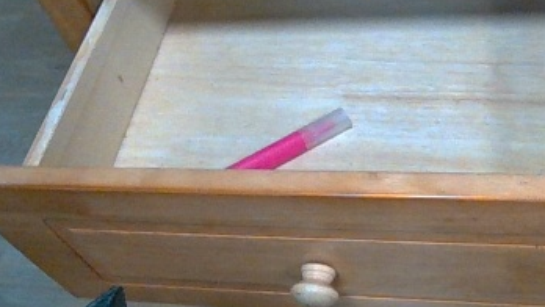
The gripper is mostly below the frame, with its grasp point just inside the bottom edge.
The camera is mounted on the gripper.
Q: Relative to my fingertips, how far to the side is the pink marker located at (287, 146)?
(a) left 0.03m
(b) right 0.03m
A: a
Q: What's the distance between the gripper's fingertips and the drawer located at (353, 191)?
(a) 0.38m
(b) 0.09m
(c) 0.18m
A: c
Q: Project the fingertip-to-pink marker located at (287, 146) vector onto the approach axis: how long is it?
(a) 0.64m
(b) 0.07m
(c) 0.30m
(d) 0.14m
A: c
